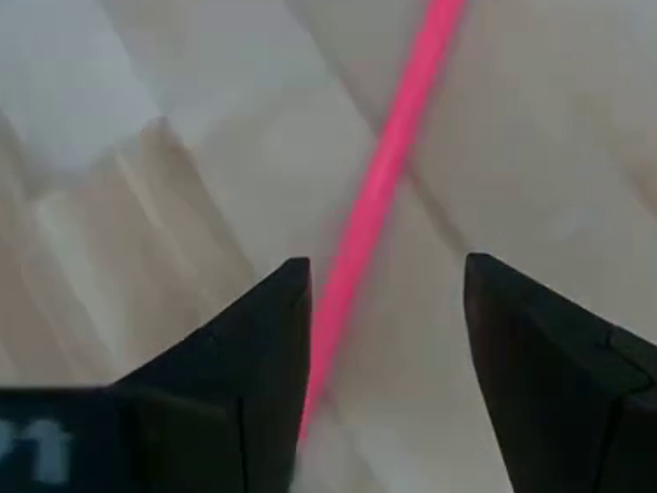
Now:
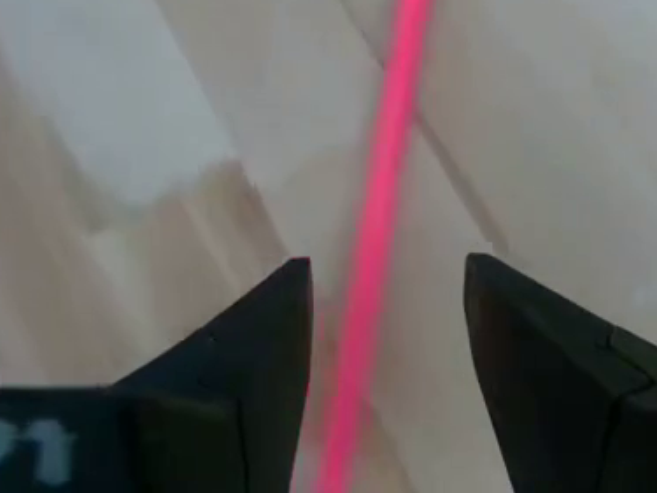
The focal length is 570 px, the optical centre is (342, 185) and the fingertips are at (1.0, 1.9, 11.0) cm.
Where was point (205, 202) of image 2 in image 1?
[139, 166]
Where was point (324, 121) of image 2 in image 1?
[247, 76]
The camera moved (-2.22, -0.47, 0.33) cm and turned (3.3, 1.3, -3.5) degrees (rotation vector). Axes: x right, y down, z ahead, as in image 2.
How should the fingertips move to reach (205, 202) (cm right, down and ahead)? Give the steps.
Same point in image 1: (139, 166)
Lens distortion: small
With the camera's turn undone = (139, 166) rotated by (-3.3, -1.3, 3.5) degrees = (125, 186)
Disparity in x = 125 - 205 = -80 px
Pixels from centre = 125 - 342 = -217 px
Depth = (focal length * move right - pixels from centre * move ahead) / disparity = (570 * (-2.22) - (-217) * 0.33) / (-80) = (-1265.4 - (-71.61)) / (-80) = -1193.79 / (-80) = 14.9 cm
Right of the camera = (x - centre x) * depth / focal length = (205 - 342) * 14.9 / 570 = -3.6 cm
Down from the camera = (y - centre y) * depth / focal length = (202 - 185) * 14.9 / 570 = 0.4 cm
Offset = (right, down, depth) - fingertips = (-3.6, 0.4, 14.9) - (1.0, 1.9, 11.0) = (-4.6, -1.5, 3.9) cm
Between the fingers? no
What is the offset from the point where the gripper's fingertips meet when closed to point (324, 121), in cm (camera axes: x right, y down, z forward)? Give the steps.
Same point in image 1: (247, 76)
Lens distortion: small
With the camera's turn undone = (247, 76) rotated by (-3.3, -1.3, 3.5) degrees = (240, 103)
Disparity in x = 240 - 324 = -84 px
Pixels from centre = 240 - 342 = -102 px
Depth = (focal length * move right - pixels from centre * move ahead) / disparity = (570 * (-2.22) - (-102) * 0.33) / (-84) = (-1265.4 - (-33.66)) / (-84) = -1231.74 / (-84) = 14.7 cm
Right of the camera = (x - centre x) * depth / focal length = (324 - 342) * 14.7 / 570 = -0.5 cm
Down from the camera = (y - centre y) * depth / focal length = (121 - 185) * 14.7 / 570 = -1.7 cm
Offset = (right, down, depth) - fingertips = (-0.5, -1.7, 14.7) - (1.0, 1.9, 11.0) = (-1.5, -3.6, 3.7) cm
Between the fingers? no
